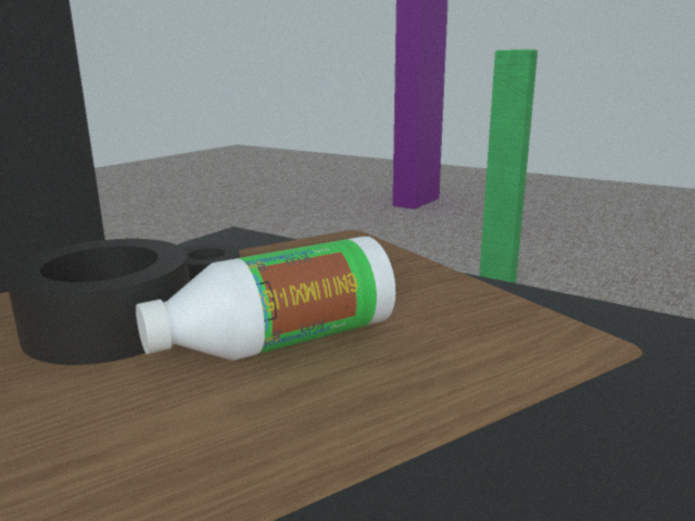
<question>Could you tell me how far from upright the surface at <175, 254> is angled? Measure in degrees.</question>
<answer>90</answer>
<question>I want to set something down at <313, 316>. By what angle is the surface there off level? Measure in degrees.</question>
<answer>85</answer>
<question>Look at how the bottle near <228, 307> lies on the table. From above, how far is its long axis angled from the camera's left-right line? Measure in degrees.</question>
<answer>30</answer>
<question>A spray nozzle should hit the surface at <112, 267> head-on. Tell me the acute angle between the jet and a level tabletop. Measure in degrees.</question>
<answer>0</answer>
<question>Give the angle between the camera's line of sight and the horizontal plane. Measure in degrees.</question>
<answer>19</answer>
